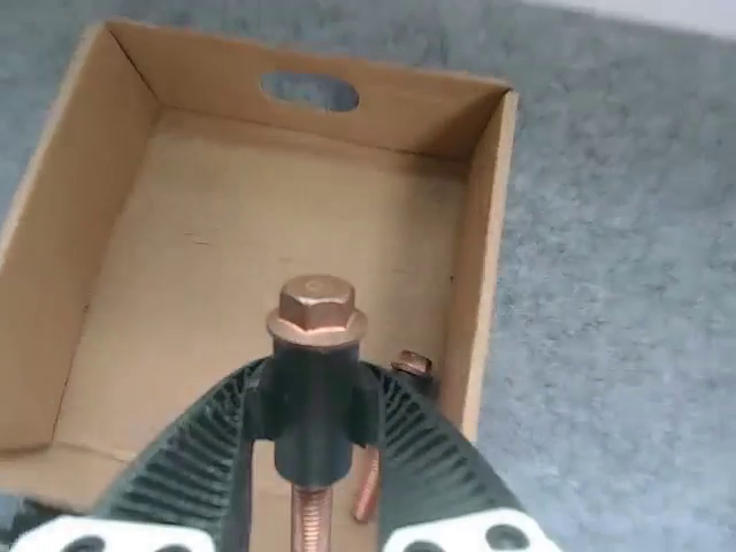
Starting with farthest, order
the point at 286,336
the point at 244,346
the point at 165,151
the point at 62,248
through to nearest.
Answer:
the point at 165,151
the point at 244,346
the point at 62,248
the point at 286,336

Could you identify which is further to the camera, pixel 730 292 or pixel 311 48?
pixel 311 48

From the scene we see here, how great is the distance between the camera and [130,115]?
25.8cm

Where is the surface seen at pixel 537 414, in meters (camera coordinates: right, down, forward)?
(0.083, 0.070, 0.246)

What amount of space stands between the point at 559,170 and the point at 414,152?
7.8 cm

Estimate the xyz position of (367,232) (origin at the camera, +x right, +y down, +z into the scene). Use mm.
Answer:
(4, -17, 271)

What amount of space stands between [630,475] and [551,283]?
94 millimetres

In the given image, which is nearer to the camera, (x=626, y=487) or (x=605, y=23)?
(x=626, y=487)

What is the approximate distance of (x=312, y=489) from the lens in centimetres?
12.1

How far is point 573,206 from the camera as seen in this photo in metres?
0.274

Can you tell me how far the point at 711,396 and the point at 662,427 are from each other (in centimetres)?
2.8

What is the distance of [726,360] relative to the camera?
0.824 ft

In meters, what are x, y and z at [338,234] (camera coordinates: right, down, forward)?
(-0.011, -0.017, 0.271)

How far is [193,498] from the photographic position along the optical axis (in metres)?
0.081

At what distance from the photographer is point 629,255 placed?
0.266 metres

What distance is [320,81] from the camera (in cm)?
29.6

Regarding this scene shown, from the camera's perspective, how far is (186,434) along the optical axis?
94 mm

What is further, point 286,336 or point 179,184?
point 179,184

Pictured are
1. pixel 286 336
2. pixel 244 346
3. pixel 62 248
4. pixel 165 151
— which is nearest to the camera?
pixel 286 336

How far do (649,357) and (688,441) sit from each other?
0.041 m

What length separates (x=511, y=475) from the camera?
240 millimetres

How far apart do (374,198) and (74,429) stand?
0.183m

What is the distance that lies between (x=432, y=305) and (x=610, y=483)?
0.369 ft
